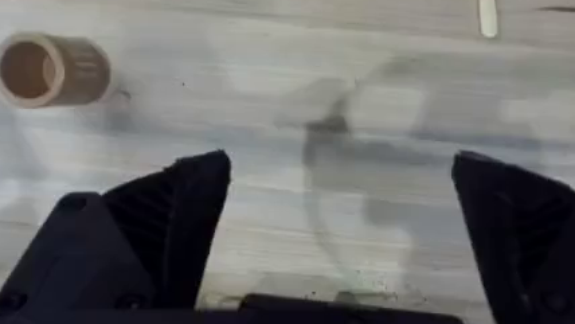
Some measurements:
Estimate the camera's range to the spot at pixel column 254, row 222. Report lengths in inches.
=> About 17.7 inches.
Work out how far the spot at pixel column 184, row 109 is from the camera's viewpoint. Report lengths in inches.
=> Roughly 17.3 inches.
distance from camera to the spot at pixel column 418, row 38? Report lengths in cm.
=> That's 40.1 centimetres.
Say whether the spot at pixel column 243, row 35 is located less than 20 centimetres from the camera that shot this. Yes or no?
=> No.
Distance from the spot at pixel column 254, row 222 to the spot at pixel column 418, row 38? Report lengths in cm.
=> Approximately 21.6 centimetres.
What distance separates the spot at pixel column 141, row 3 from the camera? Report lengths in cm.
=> The depth is 42.9 centimetres.
